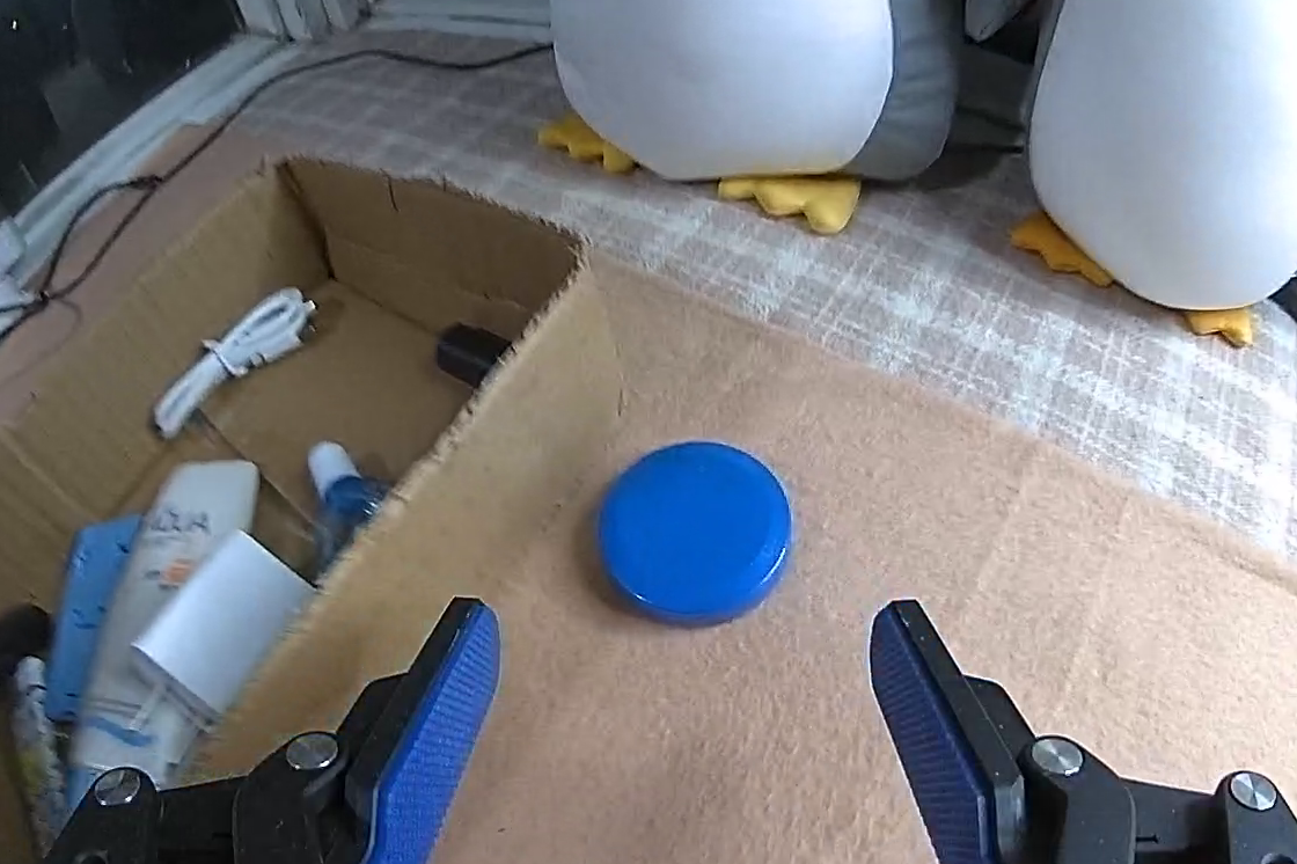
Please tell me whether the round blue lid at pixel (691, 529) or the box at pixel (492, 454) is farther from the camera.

The round blue lid.

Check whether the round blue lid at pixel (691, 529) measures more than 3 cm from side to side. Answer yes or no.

Yes.

